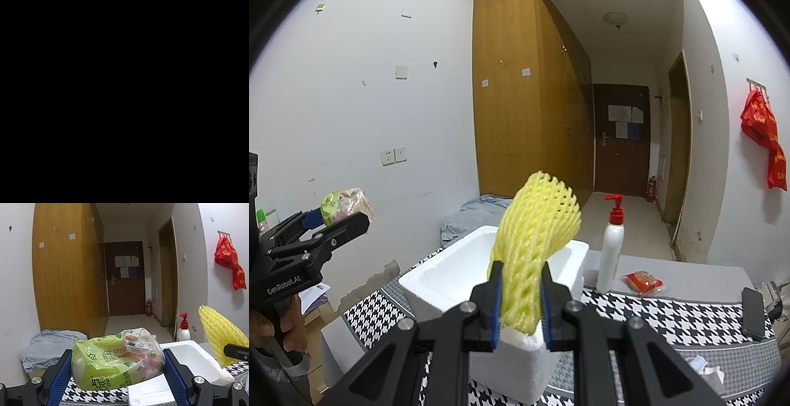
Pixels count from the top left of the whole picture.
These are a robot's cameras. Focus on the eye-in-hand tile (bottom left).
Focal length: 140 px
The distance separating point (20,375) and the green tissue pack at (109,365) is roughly 1374 millimeters.
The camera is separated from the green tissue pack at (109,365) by 88 millimeters.
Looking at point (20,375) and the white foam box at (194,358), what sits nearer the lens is the white foam box at (194,358).
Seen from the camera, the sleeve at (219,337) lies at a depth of 172 millimeters.
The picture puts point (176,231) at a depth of 1902 millimeters.
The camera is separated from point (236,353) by 141 millimeters.
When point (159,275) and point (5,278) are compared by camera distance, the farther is point (159,275).
